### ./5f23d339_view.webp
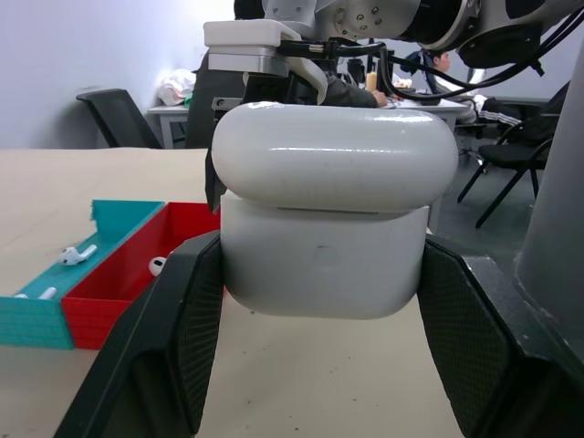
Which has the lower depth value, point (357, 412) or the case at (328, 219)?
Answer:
The closer one is the case at (328, 219).
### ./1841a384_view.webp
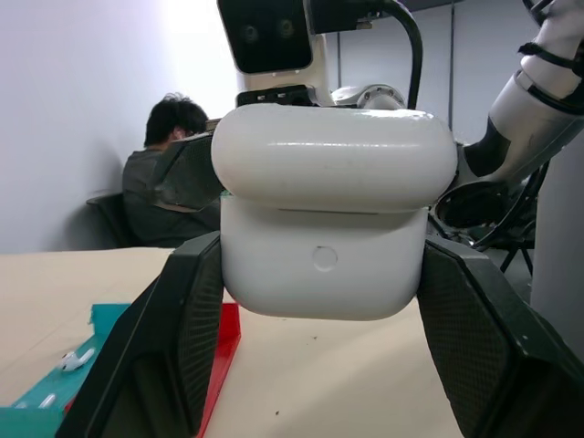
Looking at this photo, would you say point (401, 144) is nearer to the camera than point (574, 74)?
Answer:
Yes.
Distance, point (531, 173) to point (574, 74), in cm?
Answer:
Looks like 9.1 cm.
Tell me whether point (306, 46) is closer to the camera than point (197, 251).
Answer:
No.
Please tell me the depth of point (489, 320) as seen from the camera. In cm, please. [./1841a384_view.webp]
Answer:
Close to 6.1 cm.
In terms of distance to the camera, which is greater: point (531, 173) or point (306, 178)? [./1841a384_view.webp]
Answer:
Farther: point (531, 173)
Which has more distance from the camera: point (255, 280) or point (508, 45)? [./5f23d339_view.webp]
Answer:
Probably point (508, 45).
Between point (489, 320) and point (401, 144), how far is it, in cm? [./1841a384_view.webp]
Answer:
Around 3.7 cm.
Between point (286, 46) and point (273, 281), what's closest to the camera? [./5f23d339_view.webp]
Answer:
The nearer one is point (273, 281).
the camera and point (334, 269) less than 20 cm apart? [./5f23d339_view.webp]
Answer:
Yes.
